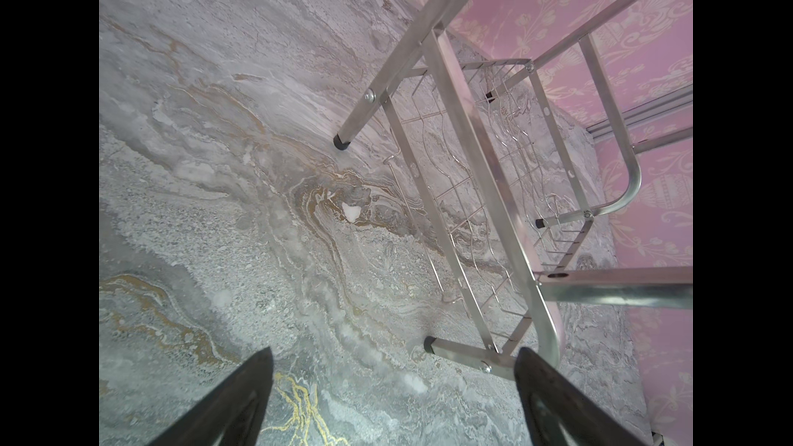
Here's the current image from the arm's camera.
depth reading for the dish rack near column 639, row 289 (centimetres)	12
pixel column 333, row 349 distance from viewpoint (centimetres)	22
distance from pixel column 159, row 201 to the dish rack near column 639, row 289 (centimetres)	29
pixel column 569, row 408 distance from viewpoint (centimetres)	7
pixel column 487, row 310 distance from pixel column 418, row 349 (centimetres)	13
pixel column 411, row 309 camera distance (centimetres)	28
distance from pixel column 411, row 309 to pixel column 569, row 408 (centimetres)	21
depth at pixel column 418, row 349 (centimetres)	27
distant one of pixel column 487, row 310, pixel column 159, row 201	pixel column 487, row 310
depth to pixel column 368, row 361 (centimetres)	24
